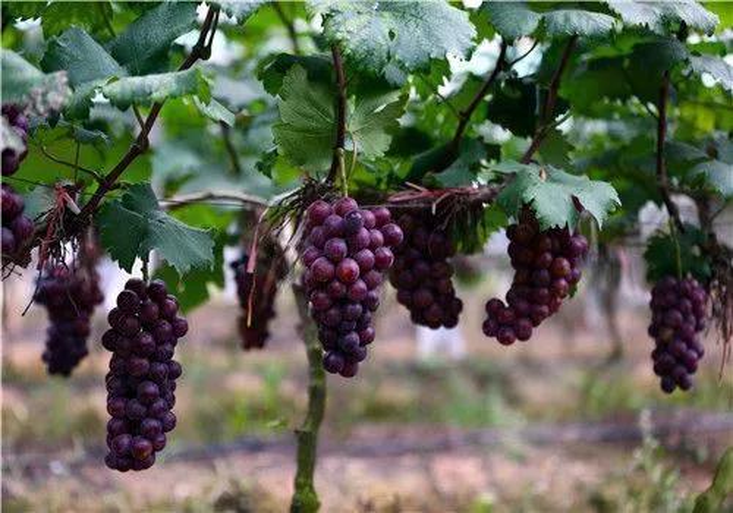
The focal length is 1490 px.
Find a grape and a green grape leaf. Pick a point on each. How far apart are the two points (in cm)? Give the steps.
Grape: at (141, 374), depth ≈ 141.1 cm
Green grape leaf: at (554, 194), depth ≈ 145.3 cm
Gap across the image ≈ 43.3 cm
Depth gap = 145.3 - 141.1 = 4.2 cm
Straight-line distance = sqrt(gap across the image^2 + depth gap^2) = sqrt(43.3^2 + 4.2^2) = 43.5 cm
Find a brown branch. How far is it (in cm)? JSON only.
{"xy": [151, 119], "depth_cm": 139.6}
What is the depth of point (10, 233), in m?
1.26
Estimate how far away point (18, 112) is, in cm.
128.2
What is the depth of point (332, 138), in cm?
150.3
